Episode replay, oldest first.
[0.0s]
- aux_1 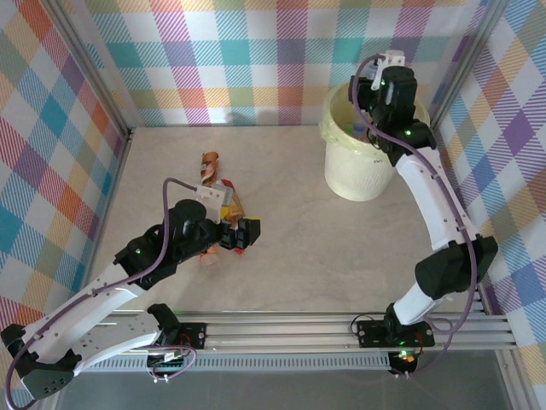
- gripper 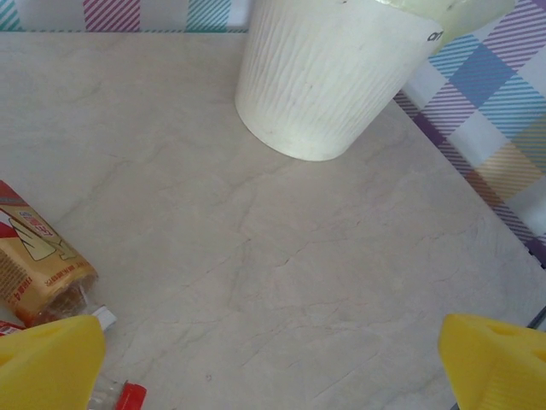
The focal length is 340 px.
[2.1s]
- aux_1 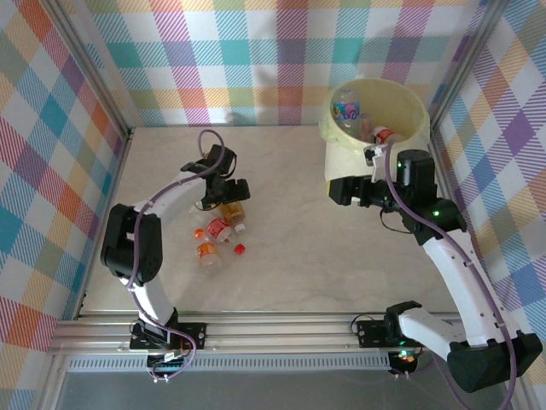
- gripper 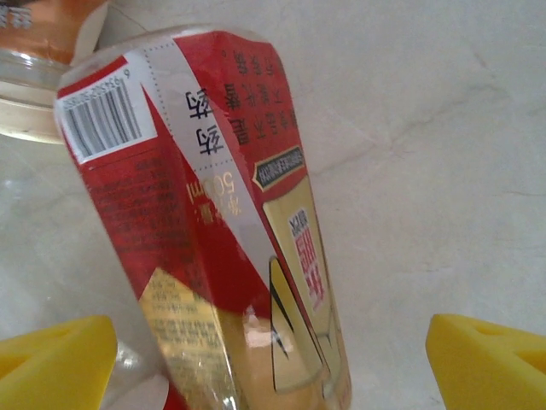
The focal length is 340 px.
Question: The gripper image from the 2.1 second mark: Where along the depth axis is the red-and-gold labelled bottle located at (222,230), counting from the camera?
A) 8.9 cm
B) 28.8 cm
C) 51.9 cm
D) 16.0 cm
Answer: A) 8.9 cm

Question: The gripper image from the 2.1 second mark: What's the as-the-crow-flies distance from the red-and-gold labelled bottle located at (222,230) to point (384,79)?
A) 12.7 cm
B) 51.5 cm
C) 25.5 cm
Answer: A) 12.7 cm

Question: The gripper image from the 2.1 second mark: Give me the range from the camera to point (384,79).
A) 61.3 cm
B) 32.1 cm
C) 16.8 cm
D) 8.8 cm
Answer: C) 16.8 cm

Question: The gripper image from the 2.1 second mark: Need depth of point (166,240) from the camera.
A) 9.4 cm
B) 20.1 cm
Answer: A) 9.4 cm

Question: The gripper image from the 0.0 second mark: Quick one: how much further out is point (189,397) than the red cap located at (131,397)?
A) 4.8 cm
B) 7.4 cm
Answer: A) 4.8 cm

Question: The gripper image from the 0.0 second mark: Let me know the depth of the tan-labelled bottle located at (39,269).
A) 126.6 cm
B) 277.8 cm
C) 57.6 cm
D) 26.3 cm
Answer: D) 26.3 cm

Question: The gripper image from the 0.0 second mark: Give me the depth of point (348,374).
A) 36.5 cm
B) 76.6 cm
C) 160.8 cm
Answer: A) 36.5 cm

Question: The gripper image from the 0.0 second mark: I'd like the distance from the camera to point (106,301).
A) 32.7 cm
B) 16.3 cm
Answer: A) 32.7 cm

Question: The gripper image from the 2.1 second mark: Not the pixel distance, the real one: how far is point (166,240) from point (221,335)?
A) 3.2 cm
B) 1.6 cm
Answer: A) 3.2 cm

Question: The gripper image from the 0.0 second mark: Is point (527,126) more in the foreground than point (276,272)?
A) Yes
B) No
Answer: B) No

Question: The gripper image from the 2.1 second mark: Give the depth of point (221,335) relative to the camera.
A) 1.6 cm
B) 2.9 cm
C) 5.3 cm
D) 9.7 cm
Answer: D) 9.7 cm

